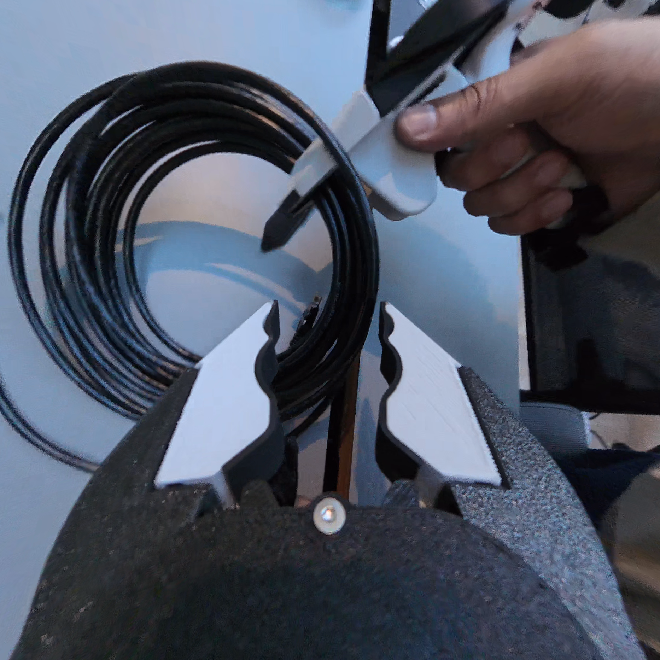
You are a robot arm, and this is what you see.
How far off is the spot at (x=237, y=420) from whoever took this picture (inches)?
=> Roughly 2.9 inches
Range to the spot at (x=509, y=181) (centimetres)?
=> Roughly 15.3 centimetres
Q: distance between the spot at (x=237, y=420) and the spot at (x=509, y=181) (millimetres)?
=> Roughly 177 millimetres
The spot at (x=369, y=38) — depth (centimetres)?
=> Roughly 29.8 centimetres
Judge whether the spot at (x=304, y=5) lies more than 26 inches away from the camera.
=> No
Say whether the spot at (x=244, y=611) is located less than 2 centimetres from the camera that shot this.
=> No
